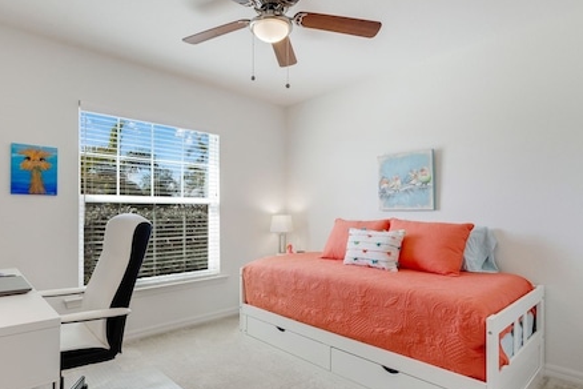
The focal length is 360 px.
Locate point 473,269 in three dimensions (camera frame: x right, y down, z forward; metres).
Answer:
(1.37, 0.58, 2.79)

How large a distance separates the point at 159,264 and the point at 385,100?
276 centimetres

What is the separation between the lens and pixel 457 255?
2.73 m

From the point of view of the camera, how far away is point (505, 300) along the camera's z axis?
6.89ft

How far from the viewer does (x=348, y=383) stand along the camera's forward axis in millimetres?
2335

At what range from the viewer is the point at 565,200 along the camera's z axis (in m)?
2.63

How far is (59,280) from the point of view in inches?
107

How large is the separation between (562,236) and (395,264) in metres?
1.13

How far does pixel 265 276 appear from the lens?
118 inches

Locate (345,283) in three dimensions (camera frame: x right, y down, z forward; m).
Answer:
(0.36, 0.60, 2.42)

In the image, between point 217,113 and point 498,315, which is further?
point 217,113

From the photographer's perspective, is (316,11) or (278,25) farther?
(316,11)

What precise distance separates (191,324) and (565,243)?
320 cm

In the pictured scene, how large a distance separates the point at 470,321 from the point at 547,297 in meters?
1.25

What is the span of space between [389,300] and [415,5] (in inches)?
75.5

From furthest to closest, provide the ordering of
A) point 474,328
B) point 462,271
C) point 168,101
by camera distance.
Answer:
point 168,101 → point 462,271 → point 474,328

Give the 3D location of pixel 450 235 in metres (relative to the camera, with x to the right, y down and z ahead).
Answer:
(1.21, 0.32, 2.82)

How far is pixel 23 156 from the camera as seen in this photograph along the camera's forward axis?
2.61 m

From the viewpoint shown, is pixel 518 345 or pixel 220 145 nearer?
pixel 518 345

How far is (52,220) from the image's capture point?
8.96 feet

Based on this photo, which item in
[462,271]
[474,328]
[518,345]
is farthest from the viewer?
[462,271]

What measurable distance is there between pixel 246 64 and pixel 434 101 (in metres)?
1.73

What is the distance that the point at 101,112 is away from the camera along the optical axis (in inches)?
120
